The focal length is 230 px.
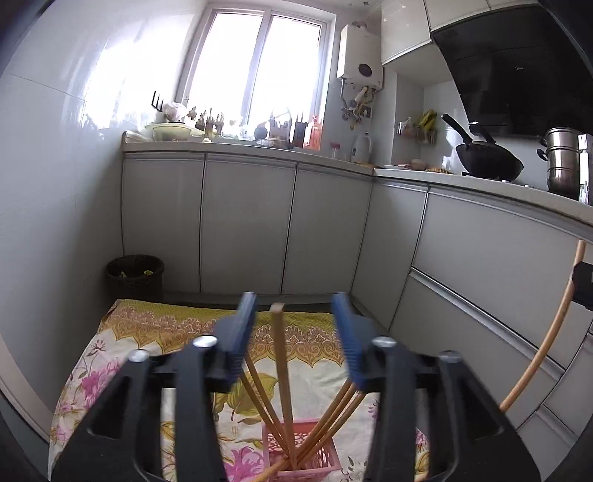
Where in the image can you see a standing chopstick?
(282, 356)

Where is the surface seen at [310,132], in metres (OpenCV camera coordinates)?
(0.097, -0.782, 1.492)

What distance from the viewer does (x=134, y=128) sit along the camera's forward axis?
0.78 m

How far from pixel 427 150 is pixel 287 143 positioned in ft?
3.15

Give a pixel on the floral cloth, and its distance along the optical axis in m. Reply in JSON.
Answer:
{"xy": [148, 334], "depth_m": 0.393}

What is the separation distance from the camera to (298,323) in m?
0.55

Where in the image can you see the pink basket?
(326,460)

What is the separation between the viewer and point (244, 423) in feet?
0.87

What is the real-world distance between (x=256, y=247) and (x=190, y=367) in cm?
98.0

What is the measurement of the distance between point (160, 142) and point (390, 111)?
1.41 metres

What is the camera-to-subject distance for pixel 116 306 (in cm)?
44.4

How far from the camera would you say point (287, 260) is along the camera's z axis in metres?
1.09

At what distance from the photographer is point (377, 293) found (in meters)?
1.02

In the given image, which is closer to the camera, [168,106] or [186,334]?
[186,334]

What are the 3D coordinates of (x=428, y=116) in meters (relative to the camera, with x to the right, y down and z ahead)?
(0.889, -0.848, 1.182)

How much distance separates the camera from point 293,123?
1.43 meters

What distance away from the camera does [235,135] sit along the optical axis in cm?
139.6

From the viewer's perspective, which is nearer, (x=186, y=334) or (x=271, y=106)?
(x=186, y=334)

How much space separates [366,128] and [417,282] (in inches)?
48.89

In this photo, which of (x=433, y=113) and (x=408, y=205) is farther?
(x=433, y=113)
